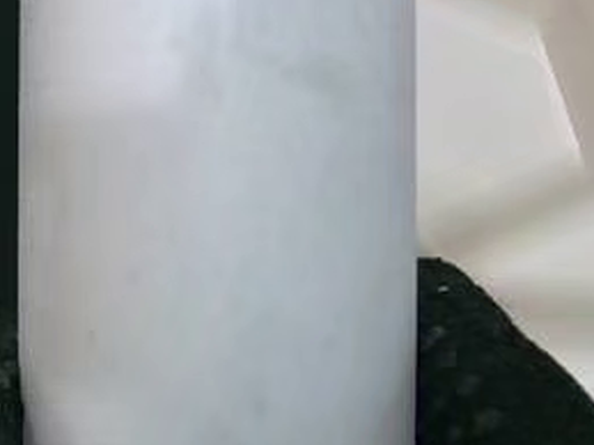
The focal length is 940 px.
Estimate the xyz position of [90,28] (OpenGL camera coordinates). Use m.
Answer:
(-0.016, 0.015, -0.073)

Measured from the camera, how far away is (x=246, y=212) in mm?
71

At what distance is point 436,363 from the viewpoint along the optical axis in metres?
0.078

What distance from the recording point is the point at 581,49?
0.355m

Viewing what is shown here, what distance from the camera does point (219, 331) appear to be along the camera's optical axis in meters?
0.070

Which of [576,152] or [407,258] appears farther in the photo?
[576,152]

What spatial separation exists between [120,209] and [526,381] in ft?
0.109

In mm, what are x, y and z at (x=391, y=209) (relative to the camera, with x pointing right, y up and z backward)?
(7, 1, -76)

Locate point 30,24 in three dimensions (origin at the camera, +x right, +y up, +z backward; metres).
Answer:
(-0.022, 0.017, -0.077)

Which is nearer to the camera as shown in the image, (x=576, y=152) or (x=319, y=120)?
(x=319, y=120)

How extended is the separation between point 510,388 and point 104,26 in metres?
0.041

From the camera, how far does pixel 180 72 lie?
71mm

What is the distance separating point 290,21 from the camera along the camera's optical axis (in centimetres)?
7.3

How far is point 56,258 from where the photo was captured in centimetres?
7.2

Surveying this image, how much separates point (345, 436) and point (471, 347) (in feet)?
0.042

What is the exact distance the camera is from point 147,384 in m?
0.070

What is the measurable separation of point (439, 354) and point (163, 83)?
0.101 ft

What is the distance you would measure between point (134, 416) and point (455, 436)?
2.4 cm

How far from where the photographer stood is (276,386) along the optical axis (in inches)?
2.77
